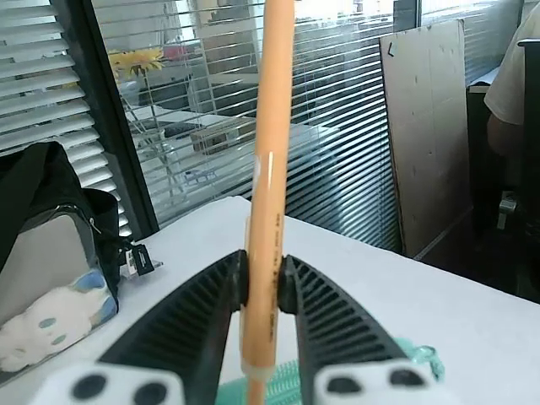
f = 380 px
<question>The spot at pixel (309, 157) is how far from the camera? Tell me briefly.</question>
<answer>Close to 91.4 centimeters.</answer>
<question>Could you estimate how far the spot at pixel (47, 51) is from the camera? Tell me briefly.</question>
<answer>Maybe 54.2 centimeters.</answer>
<question>quick check: the spot at pixel (450, 337) or the spot at pixel (134, 344) closer to cam? Tell me briefly.</question>
<answer>It's the spot at pixel (134, 344).</answer>
<question>Not the pixel distance, the real one: how far is the spot at pixel (158, 18) from the spot at pixel (134, 344)? Tell me briefly.</question>
<answer>About 67.6 centimeters, straight-line.</answer>
<question>Can you tell how far the spot at pixel (44, 333) is from the camera? Tell me briefly.</question>
<answer>42.2 centimeters.</answer>
